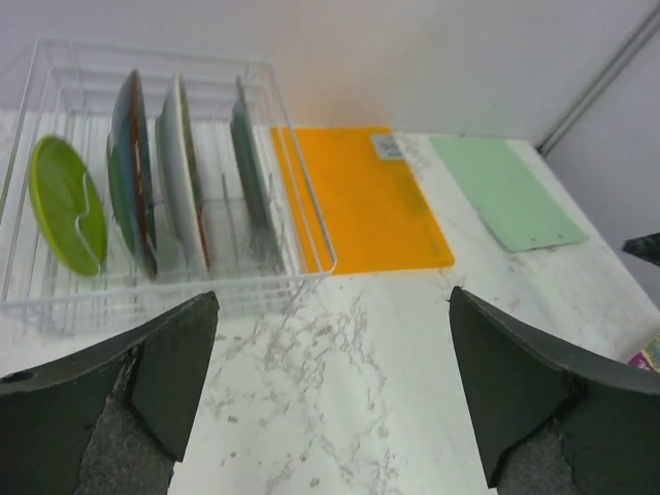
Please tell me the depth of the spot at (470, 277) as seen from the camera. About 63.3 centimeters
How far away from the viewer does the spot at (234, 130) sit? About 39.8 centimeters
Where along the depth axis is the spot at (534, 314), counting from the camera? About 62.6 centimeters
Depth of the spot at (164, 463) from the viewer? About 10.3 centimeters
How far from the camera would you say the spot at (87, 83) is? About 57.3 centimeters
